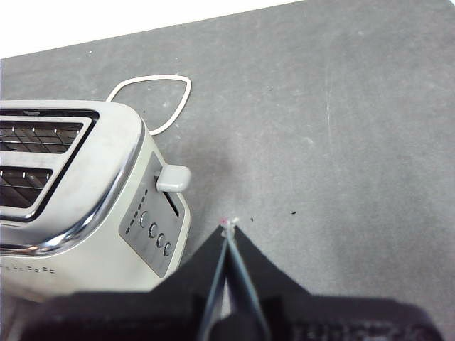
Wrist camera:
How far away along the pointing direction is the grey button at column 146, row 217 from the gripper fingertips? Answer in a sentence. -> Only counting the approach direction, the grey button at column 146, row 217 is forward of the fingertip plane by 132 millimetres.
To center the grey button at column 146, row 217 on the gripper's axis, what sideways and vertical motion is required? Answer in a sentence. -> The sideways and vertical offset from the gripper's axis to the grey button at column 146, row 217 is 76 millimetres to the left and 68 millimetres down.
